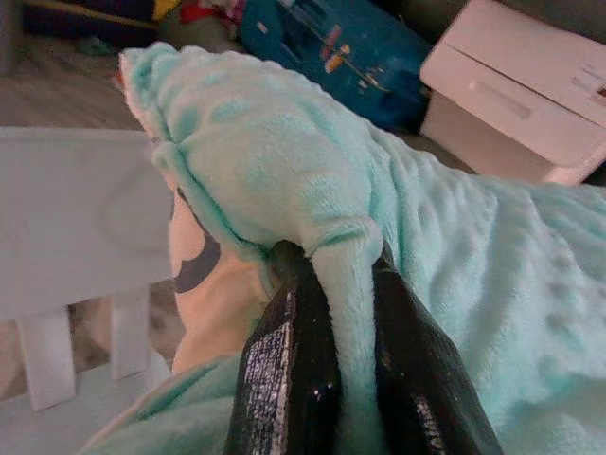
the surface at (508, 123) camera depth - 720 millimetres.
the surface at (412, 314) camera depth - 65 millimetres.
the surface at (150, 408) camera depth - 88 millimetres.
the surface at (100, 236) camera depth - 368 millimetres.
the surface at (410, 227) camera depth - 120 millimetres.
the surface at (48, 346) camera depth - 418 millimetres.
